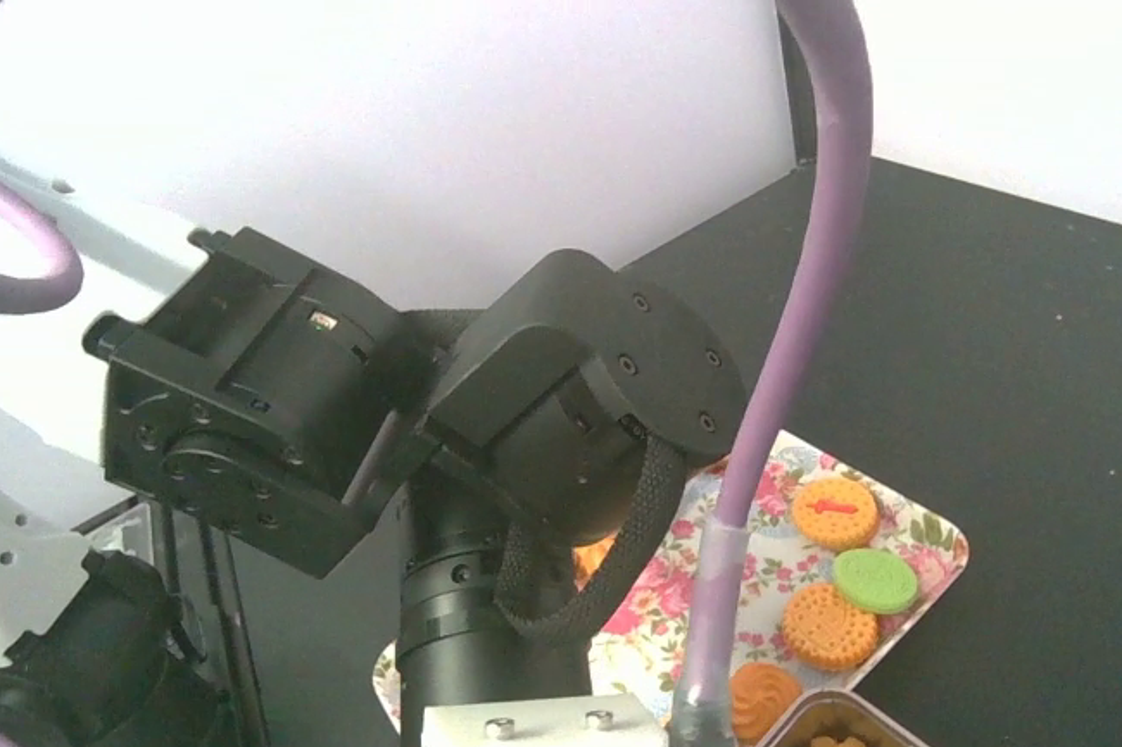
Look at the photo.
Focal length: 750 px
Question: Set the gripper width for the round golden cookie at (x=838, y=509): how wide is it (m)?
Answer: ~0.049 metres.

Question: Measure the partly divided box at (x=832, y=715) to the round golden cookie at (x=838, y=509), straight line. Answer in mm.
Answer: ~133 millimetres.

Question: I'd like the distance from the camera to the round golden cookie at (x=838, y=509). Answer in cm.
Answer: ~43.3 centimetres.

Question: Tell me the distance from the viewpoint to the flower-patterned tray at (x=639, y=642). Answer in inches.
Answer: ~16.6 inches.

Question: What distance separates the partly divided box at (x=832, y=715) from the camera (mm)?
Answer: ~330 millimetres.

